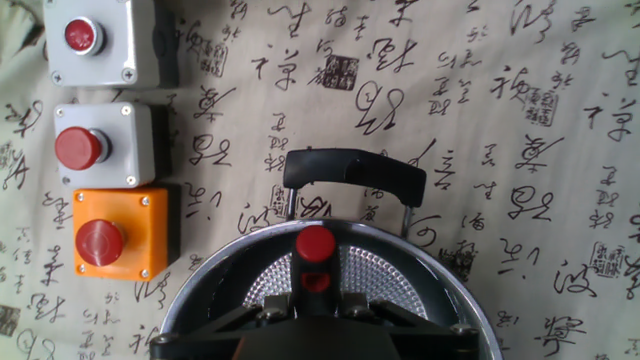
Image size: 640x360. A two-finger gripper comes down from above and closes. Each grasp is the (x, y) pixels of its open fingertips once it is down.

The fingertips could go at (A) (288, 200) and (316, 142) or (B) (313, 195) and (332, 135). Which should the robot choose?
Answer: B

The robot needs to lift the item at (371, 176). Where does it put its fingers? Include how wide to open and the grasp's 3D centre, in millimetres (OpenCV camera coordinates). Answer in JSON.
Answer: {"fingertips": [[349, 194], [376, 135]], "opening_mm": 51, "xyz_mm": [31, -9, 352]}

